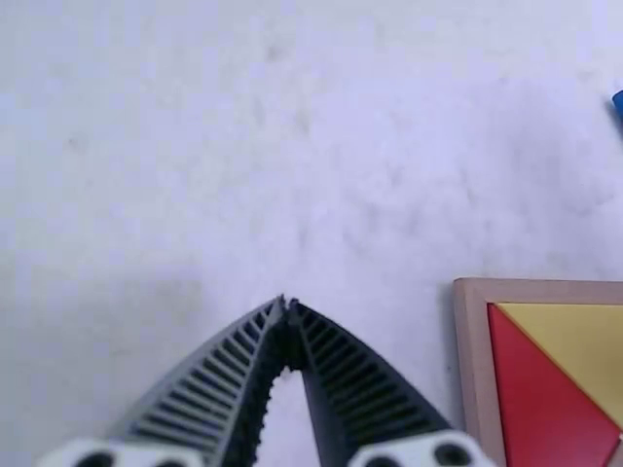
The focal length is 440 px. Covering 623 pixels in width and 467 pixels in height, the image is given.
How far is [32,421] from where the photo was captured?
12.9cm

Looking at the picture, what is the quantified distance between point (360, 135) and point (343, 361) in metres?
0.10

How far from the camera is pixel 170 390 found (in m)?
0.09

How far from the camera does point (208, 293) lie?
0.481ft

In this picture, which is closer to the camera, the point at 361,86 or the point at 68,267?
the point at 68,267

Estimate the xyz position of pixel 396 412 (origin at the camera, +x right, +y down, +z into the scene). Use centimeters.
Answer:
(1.9, 3.6, 8.8)

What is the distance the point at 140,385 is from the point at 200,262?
4.2 cm

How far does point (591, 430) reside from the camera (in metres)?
0.15

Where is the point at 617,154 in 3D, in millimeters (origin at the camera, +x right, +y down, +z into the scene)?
(137, -32, 192)

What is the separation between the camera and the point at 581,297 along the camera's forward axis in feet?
0.54

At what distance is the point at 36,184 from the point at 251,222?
0.07 metres

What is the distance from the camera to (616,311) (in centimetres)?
16.6

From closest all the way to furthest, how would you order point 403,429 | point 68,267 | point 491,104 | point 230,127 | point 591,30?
point 403,429, point 68,267, point 230,127, point 491,104, point 591,30

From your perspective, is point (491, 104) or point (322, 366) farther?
point (491, 104)

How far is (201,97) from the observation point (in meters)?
0.16

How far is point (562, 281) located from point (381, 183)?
0.07 m

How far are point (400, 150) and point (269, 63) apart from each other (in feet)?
0.20

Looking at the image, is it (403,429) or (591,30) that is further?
(591,30)

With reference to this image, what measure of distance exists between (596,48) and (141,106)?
203mm

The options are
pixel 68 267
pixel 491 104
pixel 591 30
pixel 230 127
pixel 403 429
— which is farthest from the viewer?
pixel 591 30

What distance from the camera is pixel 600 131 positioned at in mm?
193

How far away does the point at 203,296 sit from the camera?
14.6 cm

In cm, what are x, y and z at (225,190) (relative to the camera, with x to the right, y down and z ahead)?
(-2.7, -1.3, 15.7)
